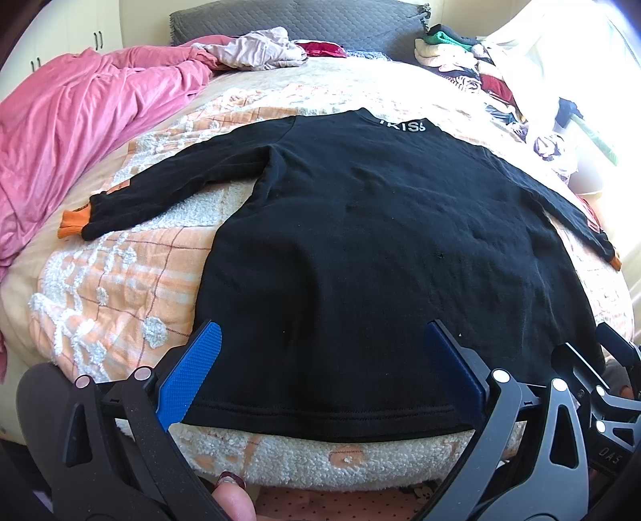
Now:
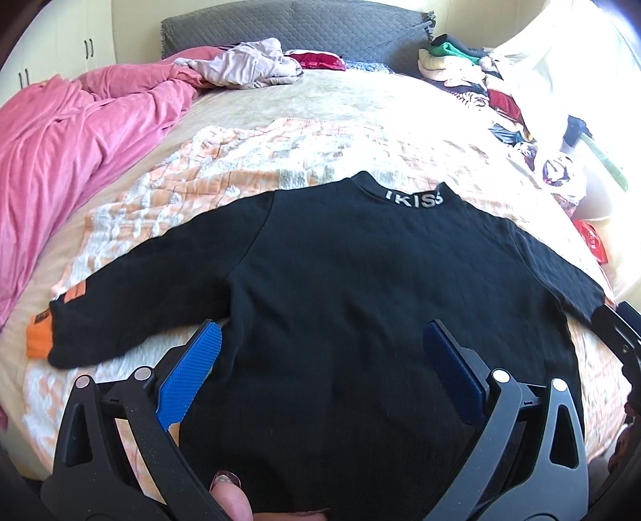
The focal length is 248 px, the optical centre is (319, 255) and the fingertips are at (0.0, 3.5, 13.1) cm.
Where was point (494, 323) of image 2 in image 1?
[475, 198]
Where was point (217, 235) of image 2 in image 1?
[254, 135]
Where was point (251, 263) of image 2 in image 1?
[284, 143]
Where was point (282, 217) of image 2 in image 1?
[302, 127]
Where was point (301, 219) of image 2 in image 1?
[317, 128]
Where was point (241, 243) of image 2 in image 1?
[274, 136]
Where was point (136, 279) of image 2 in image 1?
[183, 165]
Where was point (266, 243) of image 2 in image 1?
[292, 137]
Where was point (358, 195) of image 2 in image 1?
[359, 120]
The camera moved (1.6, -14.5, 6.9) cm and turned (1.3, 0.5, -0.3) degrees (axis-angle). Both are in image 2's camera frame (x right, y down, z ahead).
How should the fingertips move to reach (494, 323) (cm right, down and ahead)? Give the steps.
Match in image 1: (475, 198)
Lens distortion: too large to triangulate
Estimated depth ≈ 21.2 cm
Right of the camera ≈ 19.0 cm
Down from the camera ≈ 7.4 cm
Offset = (right, down, depth) − fingertips = (19.0, 7.4, 21.2) − (0.0, 3.5, 13.1) = (19.0, 3.9, 8.1) cm
Between the fingers? no
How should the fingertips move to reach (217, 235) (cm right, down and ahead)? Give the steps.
Match in image 1: (254, 135)
Lens distortion: too large to triangulate
Estimated depth ≈ 25.3 cm
Right of the camera ≈ -11.2 cm
Down from the camera ≈ -2.2 cm
Offset = (right, down, depth) − fingertips = (-11.2, -2.2, 25.3) − (0.0, 3.5, 13.1) = (-11.2, -5.7, 12.2) cm
Between the fingers? no
